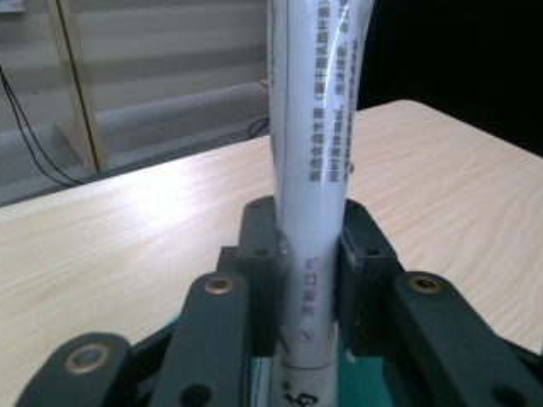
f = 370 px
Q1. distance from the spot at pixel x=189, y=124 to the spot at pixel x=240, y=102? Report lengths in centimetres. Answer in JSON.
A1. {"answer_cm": 40.5}

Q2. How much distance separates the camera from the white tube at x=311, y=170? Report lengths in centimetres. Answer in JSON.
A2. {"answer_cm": 8.2}

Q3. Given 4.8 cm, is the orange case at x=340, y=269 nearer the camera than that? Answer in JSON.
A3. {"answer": null}

